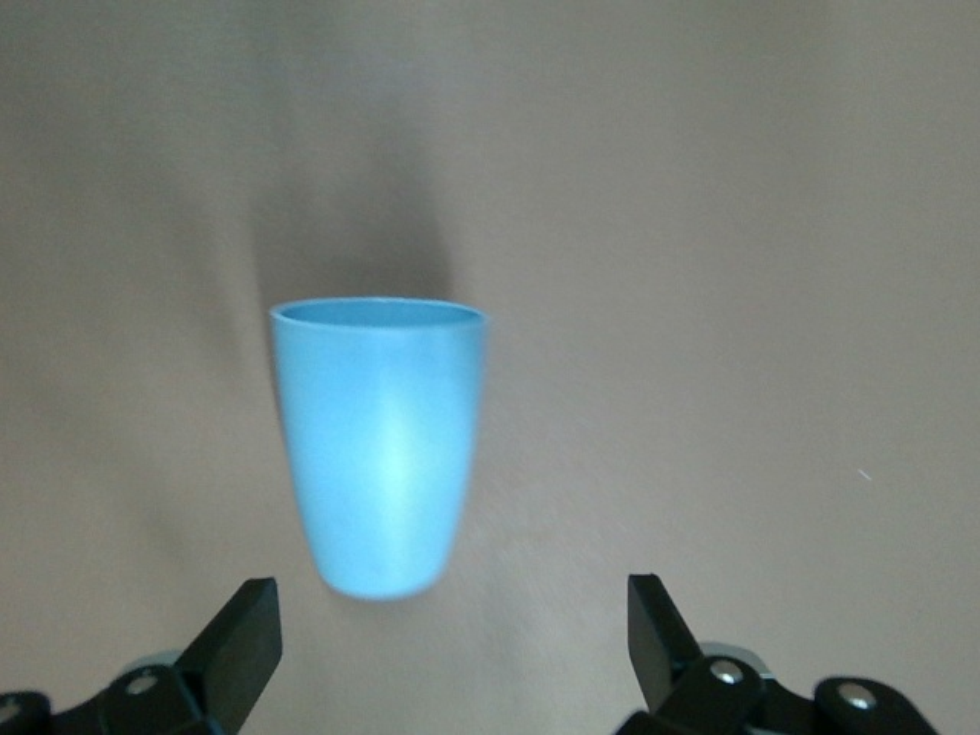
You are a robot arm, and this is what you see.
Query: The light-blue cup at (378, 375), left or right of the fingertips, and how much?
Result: 2.7 centimetres left.
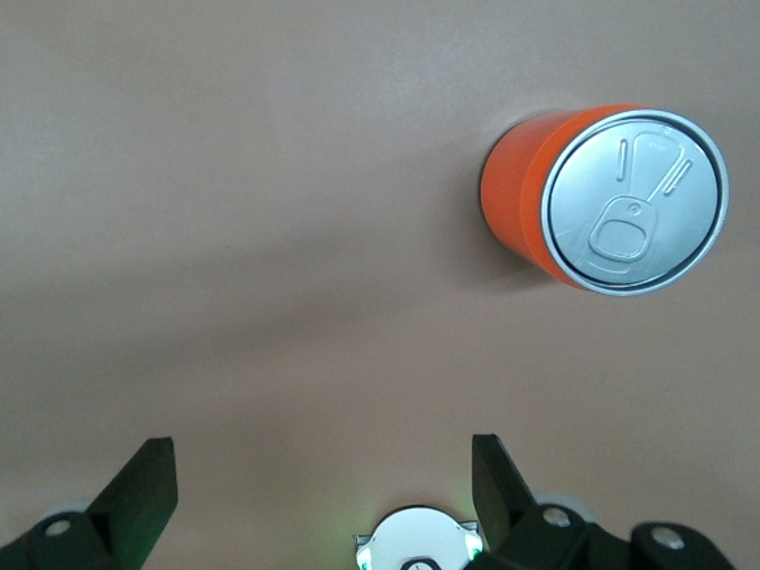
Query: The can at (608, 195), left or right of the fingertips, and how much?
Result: 23.1 centimetres right.
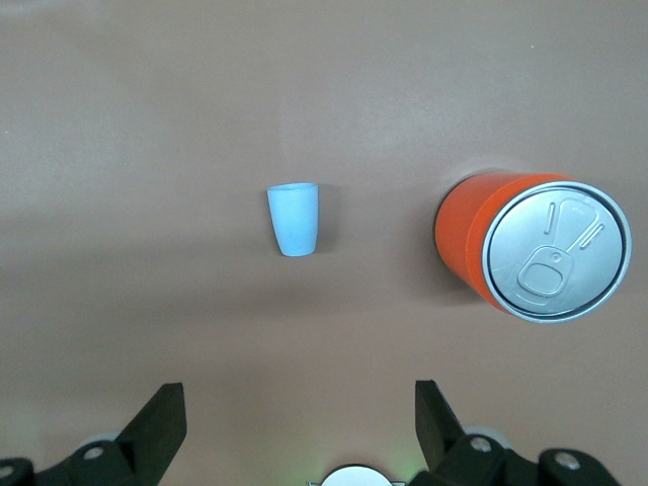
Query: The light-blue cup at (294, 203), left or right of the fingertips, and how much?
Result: 3.2 centimetres left.
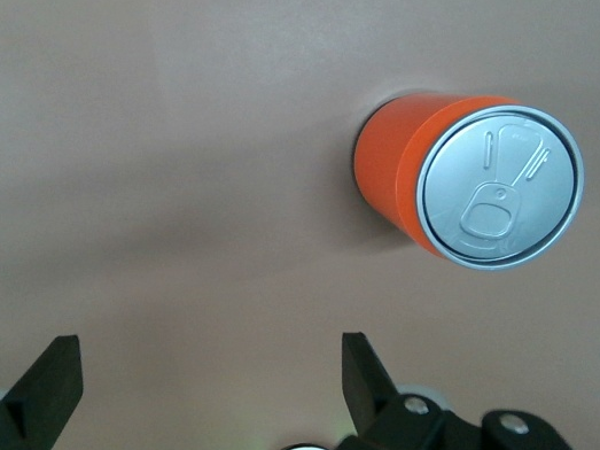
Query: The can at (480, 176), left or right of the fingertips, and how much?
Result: 24.2 centimetres right.
